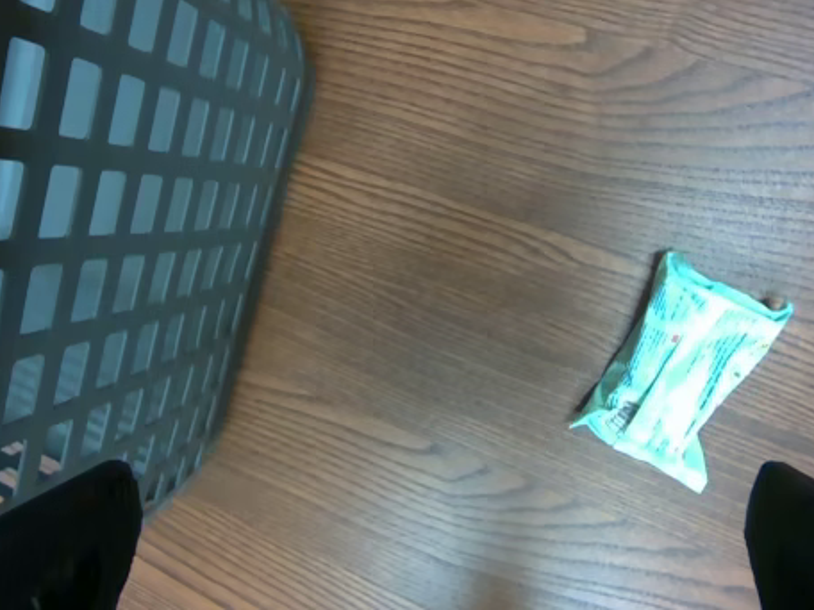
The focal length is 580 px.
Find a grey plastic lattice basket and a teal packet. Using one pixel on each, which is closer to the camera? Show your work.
Grey plastic lattice basket: pixel (59, 282), depth ≈ 21.3 cm
Teal packet: pixel (698, 343), depth ≈ 34.1 cm
Depths: 21.3 < 34.1
Closer to the camera: grey plastic lattice basket
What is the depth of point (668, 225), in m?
0.352
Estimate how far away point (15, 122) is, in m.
0.170
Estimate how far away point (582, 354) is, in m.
0.372
